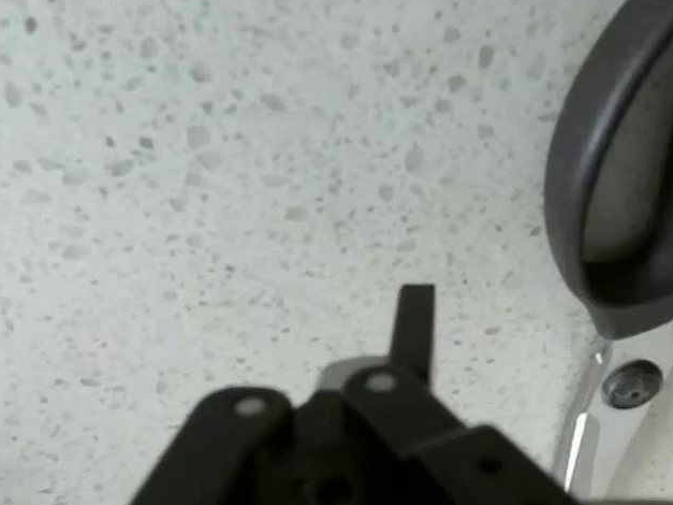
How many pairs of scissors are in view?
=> There is one pair of scissors, partly in view.
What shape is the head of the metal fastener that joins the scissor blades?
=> Round
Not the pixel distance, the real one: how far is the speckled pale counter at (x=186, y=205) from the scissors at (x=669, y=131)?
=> The distance from the speckled pale counter at (x=186, y=205) to the scissors at (x=669, y=131) is 10.6 centimetres.
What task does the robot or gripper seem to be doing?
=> It seems to be reaching toward a pair of scissors on a counter, perhaps to pick them up.
